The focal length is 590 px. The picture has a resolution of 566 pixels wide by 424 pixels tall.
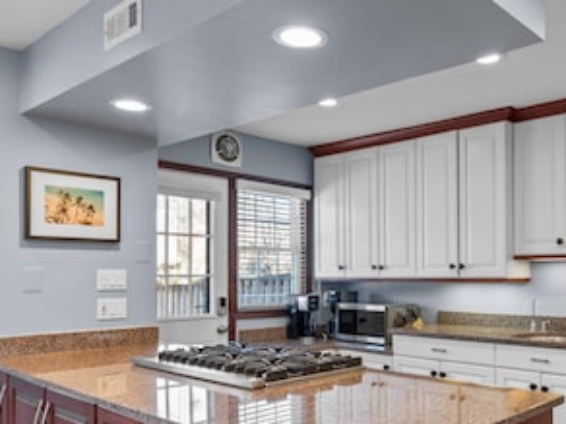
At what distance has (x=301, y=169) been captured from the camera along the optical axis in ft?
16.7

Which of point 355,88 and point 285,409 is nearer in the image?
point 285,409

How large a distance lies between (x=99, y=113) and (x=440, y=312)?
276 centimetres

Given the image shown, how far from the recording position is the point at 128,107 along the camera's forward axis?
117 inches

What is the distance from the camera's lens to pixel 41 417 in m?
2.37

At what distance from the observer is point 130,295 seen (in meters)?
3.45

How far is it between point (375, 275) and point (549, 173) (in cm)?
156

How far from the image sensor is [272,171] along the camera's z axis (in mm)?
4851

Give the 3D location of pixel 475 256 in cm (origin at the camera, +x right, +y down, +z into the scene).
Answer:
(132, 30, 384)

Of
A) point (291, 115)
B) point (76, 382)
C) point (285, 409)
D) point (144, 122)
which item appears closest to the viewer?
point (285, 409)

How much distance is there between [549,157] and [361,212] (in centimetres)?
158

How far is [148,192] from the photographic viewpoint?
3.60 m

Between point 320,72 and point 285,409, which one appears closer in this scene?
point 285,409

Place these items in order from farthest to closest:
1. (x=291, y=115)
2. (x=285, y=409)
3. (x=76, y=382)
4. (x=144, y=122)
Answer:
1. (x=291, y=115)
2. (x=144, y=122)
3. (x=76, y=382)
4. (x=285, y=409)

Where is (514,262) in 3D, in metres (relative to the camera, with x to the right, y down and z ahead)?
(1.56, 0.33, 3.74)

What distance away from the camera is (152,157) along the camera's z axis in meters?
3.63

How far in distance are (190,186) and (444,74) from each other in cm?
199

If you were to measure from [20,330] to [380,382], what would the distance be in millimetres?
1895

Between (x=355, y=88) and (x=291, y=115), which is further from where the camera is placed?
(x=291, y=115)

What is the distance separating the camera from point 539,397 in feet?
5.51

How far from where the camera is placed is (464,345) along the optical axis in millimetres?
3551

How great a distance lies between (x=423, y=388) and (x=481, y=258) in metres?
2.08

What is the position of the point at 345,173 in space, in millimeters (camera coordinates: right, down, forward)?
(542, -310, 4865)
